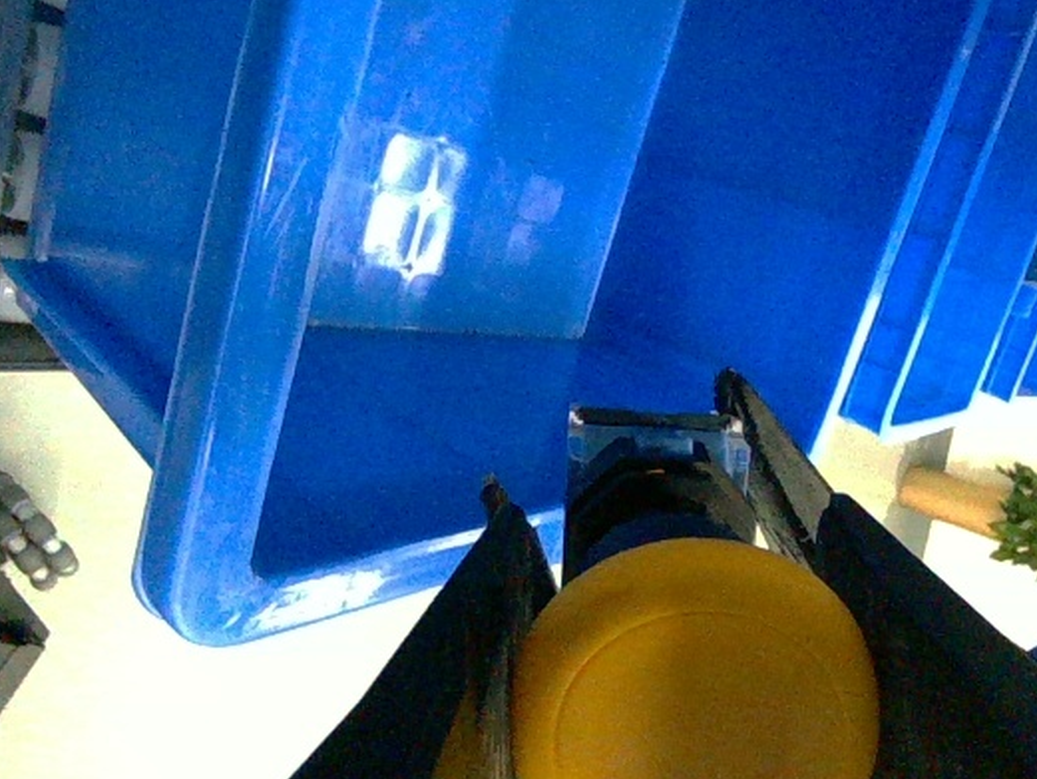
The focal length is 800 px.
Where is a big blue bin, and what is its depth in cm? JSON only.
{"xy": [319, 242], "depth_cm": 14.6}
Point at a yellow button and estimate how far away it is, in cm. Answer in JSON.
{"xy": [695, 678], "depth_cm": 7.2}
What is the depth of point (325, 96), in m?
0.136
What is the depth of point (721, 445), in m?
0.120
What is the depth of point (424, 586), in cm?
20.9
